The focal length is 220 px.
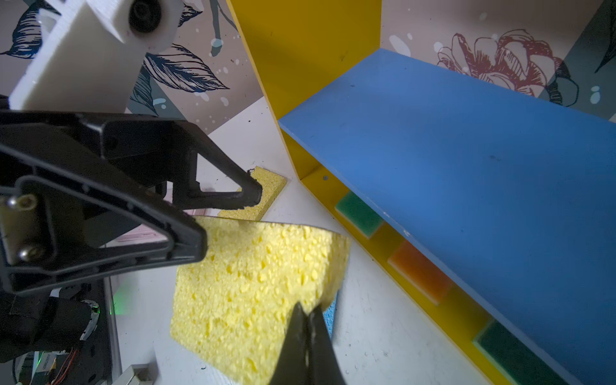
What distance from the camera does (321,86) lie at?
31.3cm

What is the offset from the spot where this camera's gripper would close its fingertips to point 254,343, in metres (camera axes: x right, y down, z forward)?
(-0.022, 0.014, 0.002)

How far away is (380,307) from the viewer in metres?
0.278

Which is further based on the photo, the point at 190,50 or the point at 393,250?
the point at 190,50

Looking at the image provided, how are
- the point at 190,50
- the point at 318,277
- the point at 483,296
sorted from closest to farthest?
the point at 318,277 < the point at 483,296 < the point at 190,50

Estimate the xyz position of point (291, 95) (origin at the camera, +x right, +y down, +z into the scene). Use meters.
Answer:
(-0.022, -0.119, 0.291)

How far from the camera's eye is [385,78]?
294 mm

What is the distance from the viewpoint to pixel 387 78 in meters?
0.294

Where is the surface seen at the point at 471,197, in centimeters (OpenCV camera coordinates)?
(13.8, 0.6, 18.1)

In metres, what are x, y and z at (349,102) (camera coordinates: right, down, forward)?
(0.055, -0.107, 0.285)

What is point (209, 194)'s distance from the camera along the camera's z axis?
0.174m

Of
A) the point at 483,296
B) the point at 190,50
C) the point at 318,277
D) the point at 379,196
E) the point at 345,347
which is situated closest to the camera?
the point at 318,277

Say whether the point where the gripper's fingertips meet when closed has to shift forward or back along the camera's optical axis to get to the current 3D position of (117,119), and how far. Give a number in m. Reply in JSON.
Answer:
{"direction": "forward", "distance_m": 0.027}

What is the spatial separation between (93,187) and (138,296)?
385 millimetres

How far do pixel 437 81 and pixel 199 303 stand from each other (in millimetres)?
322

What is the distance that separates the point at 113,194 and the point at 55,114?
6.4 centimetres

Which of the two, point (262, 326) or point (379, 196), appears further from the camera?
point (379, 196)

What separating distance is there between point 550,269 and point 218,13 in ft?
2.210

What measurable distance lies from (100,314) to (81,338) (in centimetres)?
3.3

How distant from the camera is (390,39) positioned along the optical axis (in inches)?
20.32

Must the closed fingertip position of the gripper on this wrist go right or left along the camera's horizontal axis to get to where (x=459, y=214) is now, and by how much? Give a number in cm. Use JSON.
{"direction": "right", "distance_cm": 12.5}

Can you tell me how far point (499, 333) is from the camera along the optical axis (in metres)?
0.217

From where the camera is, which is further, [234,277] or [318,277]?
[234,277]

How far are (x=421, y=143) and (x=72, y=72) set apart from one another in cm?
26.0

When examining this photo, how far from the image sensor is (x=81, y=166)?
8.3 centimetres

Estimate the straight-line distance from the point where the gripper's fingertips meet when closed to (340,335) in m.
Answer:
0.219

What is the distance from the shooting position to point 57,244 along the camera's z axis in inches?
3.65
